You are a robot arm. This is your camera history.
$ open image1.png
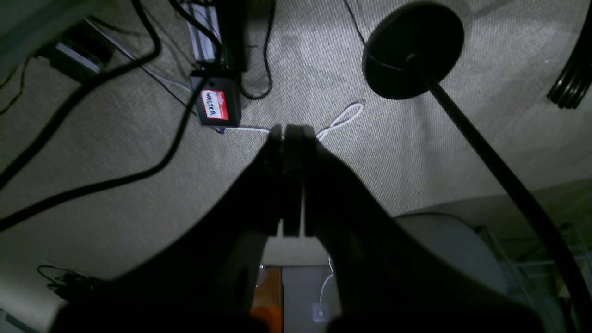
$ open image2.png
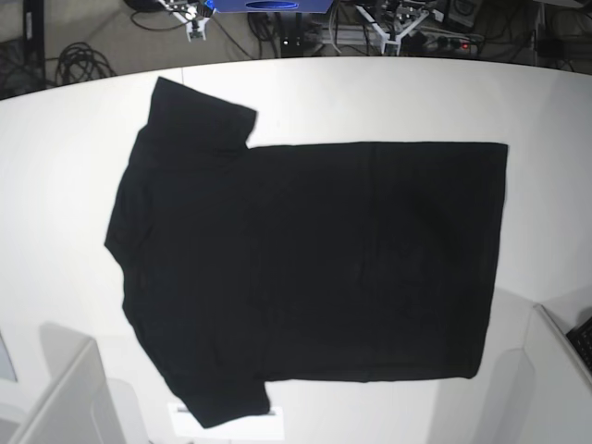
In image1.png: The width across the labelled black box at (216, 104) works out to 9.8cm.
